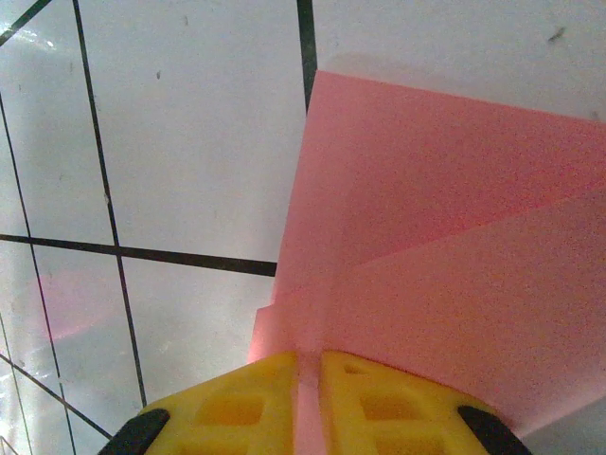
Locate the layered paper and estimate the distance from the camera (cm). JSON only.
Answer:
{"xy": [454, 246], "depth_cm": 6.6}

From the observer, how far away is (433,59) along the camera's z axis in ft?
0.212

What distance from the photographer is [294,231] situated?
89 millimetres

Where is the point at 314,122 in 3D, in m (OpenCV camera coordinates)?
(0.003, -0.023, 0.081)

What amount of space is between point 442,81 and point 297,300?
0.057 m

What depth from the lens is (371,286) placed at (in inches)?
3.07

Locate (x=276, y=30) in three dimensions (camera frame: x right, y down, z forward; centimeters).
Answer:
(-0.6, -4.5, 8.3)

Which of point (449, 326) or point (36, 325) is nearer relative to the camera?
point (449, 326)

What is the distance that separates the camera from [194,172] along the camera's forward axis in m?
0.110

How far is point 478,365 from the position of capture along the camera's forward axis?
6.7 cm

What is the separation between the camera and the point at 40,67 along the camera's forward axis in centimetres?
16.0

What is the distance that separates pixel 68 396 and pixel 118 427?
0.061 meters

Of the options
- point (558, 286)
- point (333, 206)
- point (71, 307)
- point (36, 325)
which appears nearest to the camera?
point (558, 286)

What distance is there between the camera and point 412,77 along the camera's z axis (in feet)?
0.221

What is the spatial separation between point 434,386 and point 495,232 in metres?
0.031

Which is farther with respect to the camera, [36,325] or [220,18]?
[36,325]

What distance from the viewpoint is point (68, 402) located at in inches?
8.63

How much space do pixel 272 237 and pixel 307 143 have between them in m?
0.026
